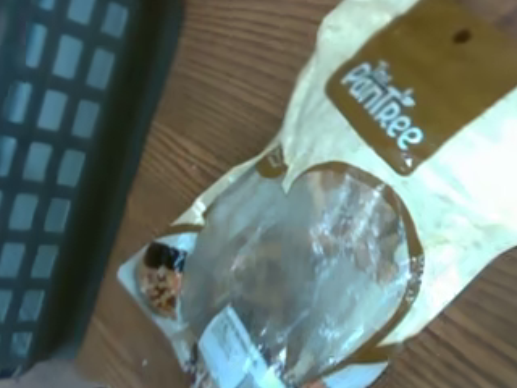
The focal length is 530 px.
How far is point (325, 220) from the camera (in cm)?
22.4
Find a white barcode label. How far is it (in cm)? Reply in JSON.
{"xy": [247, 380], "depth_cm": 23.9}
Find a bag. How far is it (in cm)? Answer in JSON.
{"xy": [441, 144], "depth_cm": 19.3}
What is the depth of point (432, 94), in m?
0.201
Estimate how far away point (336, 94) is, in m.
0.228
